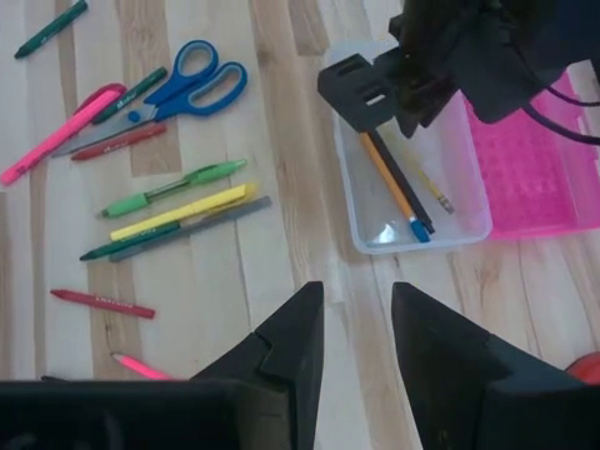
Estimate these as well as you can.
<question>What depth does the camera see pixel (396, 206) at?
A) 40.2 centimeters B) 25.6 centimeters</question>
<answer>A)</answer>
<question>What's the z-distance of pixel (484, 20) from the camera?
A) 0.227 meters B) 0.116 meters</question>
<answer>A)</answer>
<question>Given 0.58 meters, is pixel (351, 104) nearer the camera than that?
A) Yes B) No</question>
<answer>A)</answer>
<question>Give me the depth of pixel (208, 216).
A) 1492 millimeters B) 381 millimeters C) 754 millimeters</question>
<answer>B)</answer>
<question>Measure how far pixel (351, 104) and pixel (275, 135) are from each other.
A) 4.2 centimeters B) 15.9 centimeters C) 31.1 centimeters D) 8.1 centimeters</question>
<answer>B)</answer>
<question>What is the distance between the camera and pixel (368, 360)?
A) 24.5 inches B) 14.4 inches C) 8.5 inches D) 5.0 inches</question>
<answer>B)</answer>
